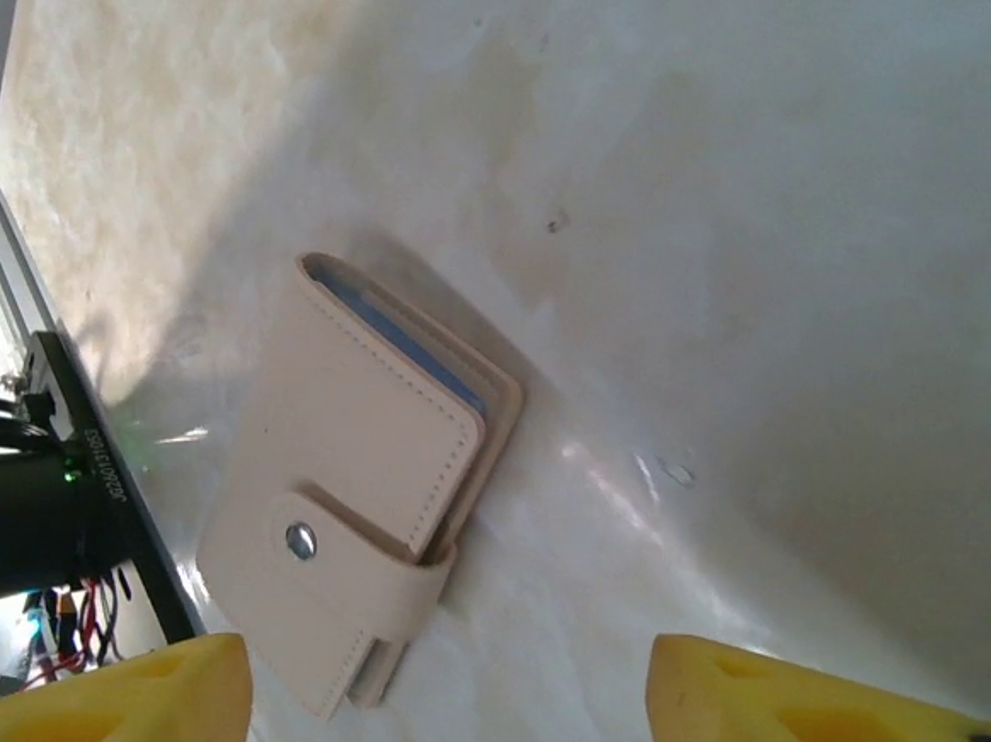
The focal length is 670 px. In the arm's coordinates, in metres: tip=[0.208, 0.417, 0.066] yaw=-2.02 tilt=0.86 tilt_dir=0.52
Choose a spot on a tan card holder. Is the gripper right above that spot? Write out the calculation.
Tan card holder: pixel (380, 421)
Going straight down, the gripper lands at: (634, 592)
Gap right in the picture ≈ -0.050 m
Gap up in the picture ≈ 0.034 m
Picture right, in the arm's axes = (cos(yaw), sin(yaw)) = (cos(-2.02), sin(-2.02)) = (-0.434, -0.901)
Picture up, in the arm's axes = (-sin(yaw), cos(yaw)) = (0.901, -0.434)
Move = gap right × picture right + gap up × picture up = -0.050 × (-0.434, -0.901) + 0.034 × (0.901, -0.434) = (0.052, 0.030) m
Target = tip + move = (0.208, 0.417) + (0.052, 0.030) = (0.260, 0.447) m
Length of the move = √(0.052² + 0.030²) = 0.060 m
Lined up (within 0.02 m)? 0.060 ≥ 0.02, so no
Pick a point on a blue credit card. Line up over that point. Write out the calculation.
Blue credit card: pixel (349, 296)
Going straight down, the gripper lands at: (634, 592)
Gap right in the picture ≈ -0.063 m
Gap up in the picture ≈ 0.063 m
Picture right, in the arm's axes = (cos(yaw), sin(yaw)) = (cos(-2.02), sin(-2.02)) = (-0.434, -0.901)
Picture up, in the arm's axes = (-sin(yaw), cos(yaw)) = (0.901, -0.434)
Move = gap right × picture right + gap up × picture up = -0.063 × (-0.434, -0.901) + 0.063 × (0.901, -0.434) = (0.084, 0.029) m
Target = tip + move = (0.208, 0.417) + (0.084, 0.029) = (0.292, 0.446) m
Length of the move = √(0.084² + 0.029²) = 0.089 m
Already lined up (within 0.02 m)? 0.089 ≥ 0.02, so no
